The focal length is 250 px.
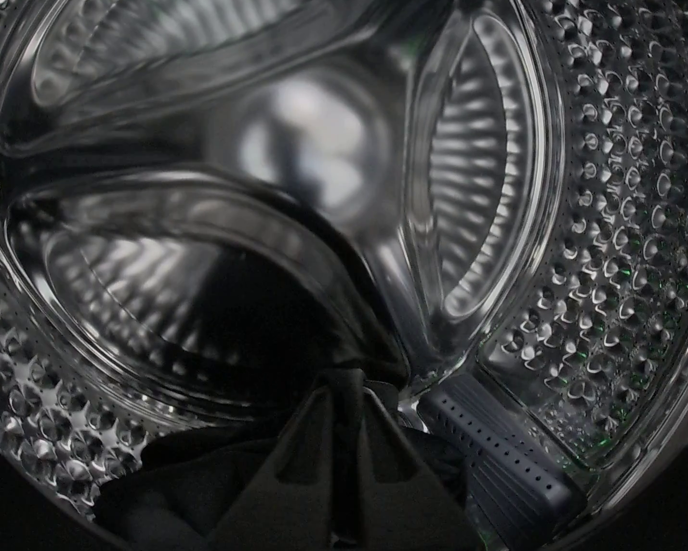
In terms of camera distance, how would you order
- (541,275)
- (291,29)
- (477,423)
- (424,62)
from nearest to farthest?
(291,29) < (424,62) < (477,423) < (541,275)

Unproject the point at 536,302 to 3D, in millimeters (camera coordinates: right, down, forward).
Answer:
(188, 30, 208)

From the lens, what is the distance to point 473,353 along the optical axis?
24.2 cm

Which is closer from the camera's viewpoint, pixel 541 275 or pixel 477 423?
pixel 477 423

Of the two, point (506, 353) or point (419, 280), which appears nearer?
point (419, 280)

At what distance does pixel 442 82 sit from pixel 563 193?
169mm

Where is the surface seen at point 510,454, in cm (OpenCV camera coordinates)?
(11.3, 12.4, 13.1)

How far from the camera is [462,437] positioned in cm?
16.6

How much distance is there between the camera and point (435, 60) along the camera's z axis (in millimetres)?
114

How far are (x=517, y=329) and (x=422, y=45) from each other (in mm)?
253

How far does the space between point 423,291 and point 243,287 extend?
0.131 metres

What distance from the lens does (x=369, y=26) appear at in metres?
0.095

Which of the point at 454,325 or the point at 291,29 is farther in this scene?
the point at 454,325

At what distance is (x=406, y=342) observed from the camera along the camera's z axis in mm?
202

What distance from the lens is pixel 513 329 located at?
0.728ft

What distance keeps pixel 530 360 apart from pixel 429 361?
9.8 cm

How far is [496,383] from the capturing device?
212 mm

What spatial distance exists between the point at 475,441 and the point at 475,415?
25mm

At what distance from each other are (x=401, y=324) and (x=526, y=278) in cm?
14.5

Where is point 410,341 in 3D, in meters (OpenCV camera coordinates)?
(0.055, 0.055, 0.203)

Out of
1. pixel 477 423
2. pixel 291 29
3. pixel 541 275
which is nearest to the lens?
pixel 291 29

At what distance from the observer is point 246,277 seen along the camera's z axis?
0.508 feet

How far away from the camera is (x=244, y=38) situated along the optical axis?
0.087m
